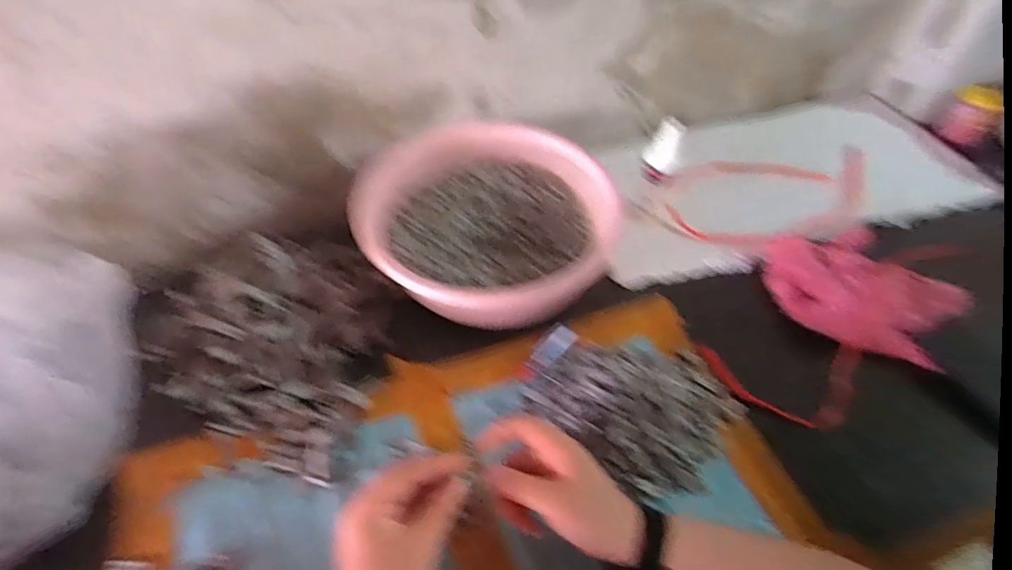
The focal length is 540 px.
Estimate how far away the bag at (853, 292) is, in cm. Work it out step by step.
Endpoints: (764, 248), (940, 325)
True size: about 20.0 cm
Size in the image = sqrt((940 - 764)^2 + (325 - 248)^2) = 192 px
Distance from the camera = focal length * true size / size in the image = 540 * 20.0 / 192 = 56.2 cm
